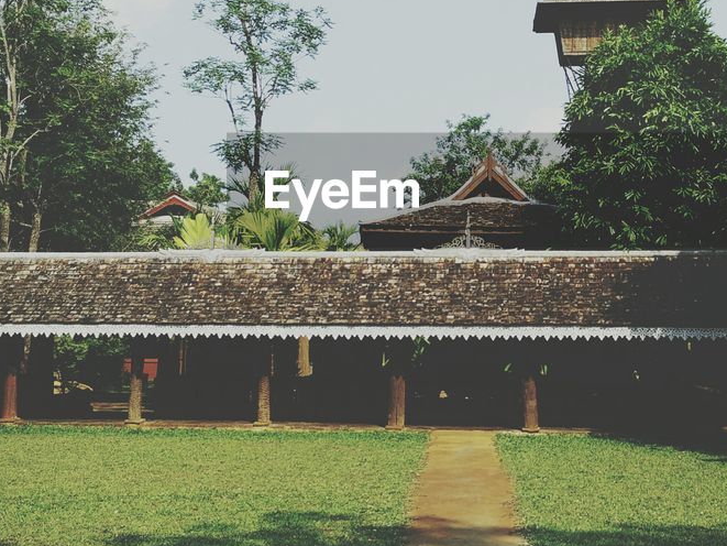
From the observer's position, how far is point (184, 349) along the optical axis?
29.2 meters

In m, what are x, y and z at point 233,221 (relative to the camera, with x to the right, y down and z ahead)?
(-4.49, -1.82, 34.26)

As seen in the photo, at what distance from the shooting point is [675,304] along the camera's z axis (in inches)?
897

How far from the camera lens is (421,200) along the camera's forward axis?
5230cm

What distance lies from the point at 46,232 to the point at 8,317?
2834cm

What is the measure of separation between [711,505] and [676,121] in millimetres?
19820

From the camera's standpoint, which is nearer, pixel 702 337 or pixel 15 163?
pixel 702 337

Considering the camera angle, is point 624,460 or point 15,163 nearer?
point 624,460

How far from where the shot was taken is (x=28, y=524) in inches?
512

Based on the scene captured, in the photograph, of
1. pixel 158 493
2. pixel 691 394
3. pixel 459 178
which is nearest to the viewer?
pixel 158 493

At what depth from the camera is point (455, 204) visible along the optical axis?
112 feet

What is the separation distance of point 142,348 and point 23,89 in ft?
74.6

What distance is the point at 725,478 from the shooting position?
16435mm

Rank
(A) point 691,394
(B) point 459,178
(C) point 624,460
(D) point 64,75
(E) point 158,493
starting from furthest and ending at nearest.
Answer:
(B) point 459,178, (D) point 64,75, (A) point 691,394, (C) point 624,460, (E) point 158,493

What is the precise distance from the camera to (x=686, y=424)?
22870 millimetres

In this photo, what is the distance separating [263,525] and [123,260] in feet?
50.2

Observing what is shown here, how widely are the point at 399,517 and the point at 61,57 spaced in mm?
35673

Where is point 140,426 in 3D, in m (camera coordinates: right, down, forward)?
(-5.49, 3.75, 24.97)

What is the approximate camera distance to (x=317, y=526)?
12802mm

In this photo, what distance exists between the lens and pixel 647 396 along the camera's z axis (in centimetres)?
2360

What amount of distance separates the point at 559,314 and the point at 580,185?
8947 millimetres

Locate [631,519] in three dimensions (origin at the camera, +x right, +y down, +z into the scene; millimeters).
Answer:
(3609, 3286, 13115)
